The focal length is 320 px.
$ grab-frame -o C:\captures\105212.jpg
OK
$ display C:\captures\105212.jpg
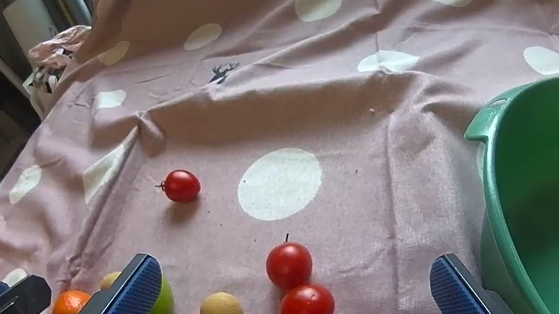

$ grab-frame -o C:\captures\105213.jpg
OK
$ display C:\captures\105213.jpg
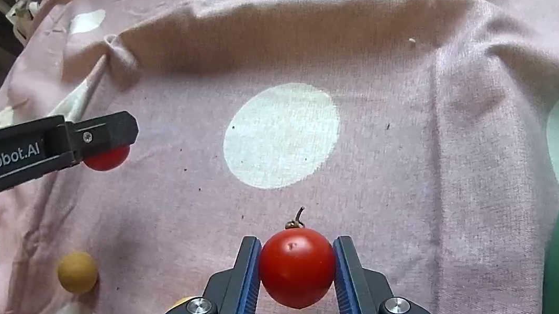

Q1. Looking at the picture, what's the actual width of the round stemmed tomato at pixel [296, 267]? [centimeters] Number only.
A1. 2.9

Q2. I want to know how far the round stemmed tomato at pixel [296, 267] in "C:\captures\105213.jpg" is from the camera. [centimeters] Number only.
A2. 10.6

